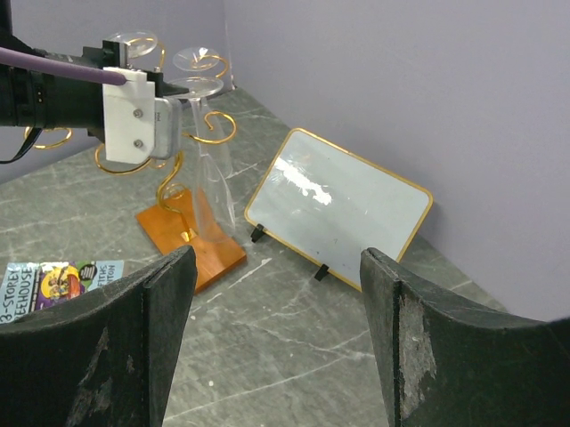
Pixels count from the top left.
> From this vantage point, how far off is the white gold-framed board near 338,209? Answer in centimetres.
Approximately 64.4 centimetres.
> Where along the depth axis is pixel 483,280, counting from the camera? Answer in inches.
Approximately 25.4 inches.
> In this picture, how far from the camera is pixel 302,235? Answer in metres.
Approximately 0.656 metres.
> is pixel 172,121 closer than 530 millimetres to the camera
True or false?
True.
